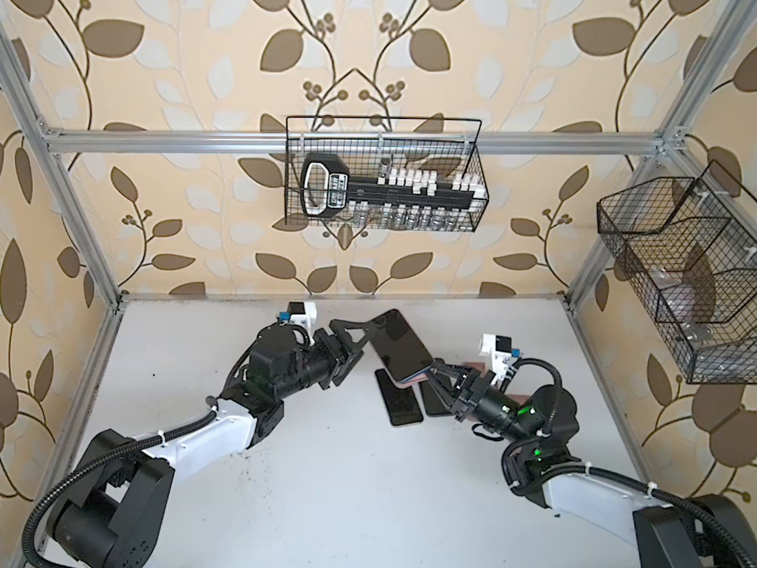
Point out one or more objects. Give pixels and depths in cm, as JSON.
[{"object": "socket set on black rail", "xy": [399, 194], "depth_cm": 83.8}]
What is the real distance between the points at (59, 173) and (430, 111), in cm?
74.6
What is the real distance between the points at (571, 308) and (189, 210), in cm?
97.5
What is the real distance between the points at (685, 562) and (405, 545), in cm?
46.9
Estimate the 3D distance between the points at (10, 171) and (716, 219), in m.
1.21
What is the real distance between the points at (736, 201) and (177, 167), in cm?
99.8
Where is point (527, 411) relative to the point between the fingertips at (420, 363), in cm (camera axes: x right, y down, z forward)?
11.3, 6.0, -13.2
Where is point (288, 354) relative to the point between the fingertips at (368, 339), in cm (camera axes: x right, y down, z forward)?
-12.7, 2.3, -14.5
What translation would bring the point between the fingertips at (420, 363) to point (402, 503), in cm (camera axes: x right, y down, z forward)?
-0.9, 26.2, 11.6
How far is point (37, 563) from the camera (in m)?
0.45
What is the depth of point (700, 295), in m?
0.80
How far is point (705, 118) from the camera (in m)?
0.86
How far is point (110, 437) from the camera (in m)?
0.50
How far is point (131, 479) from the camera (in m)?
0.51
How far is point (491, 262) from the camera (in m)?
1.18
